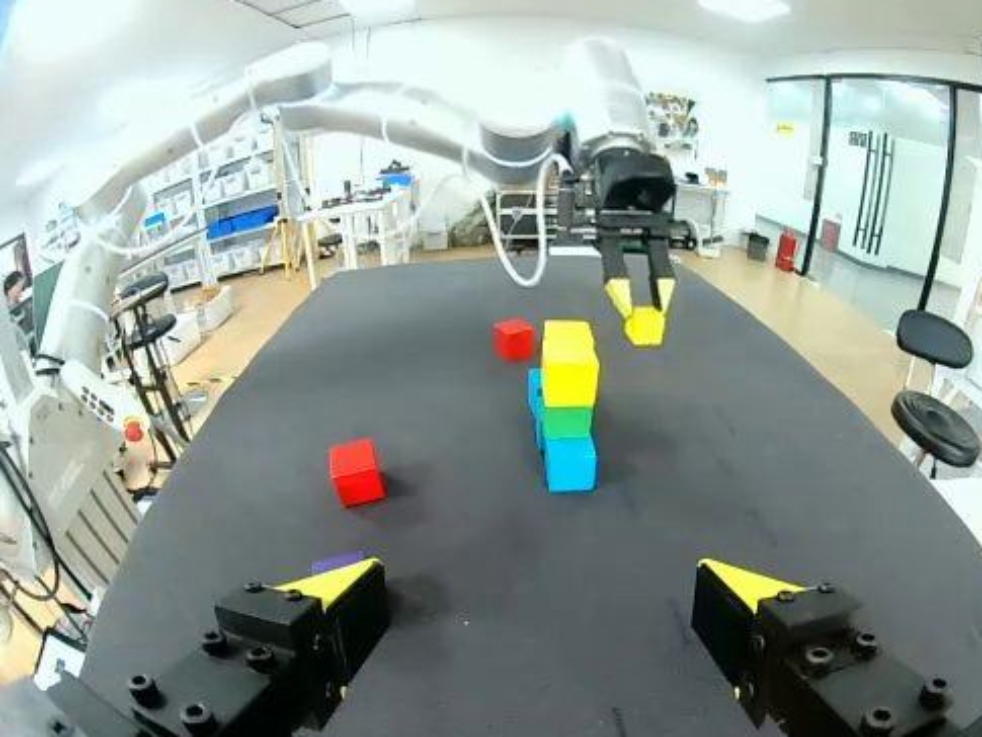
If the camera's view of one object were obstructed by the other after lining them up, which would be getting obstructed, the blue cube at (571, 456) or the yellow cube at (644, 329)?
the yellow cube
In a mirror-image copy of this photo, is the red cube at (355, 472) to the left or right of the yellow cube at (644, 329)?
right
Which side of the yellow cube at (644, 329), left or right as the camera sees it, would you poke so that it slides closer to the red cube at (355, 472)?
right
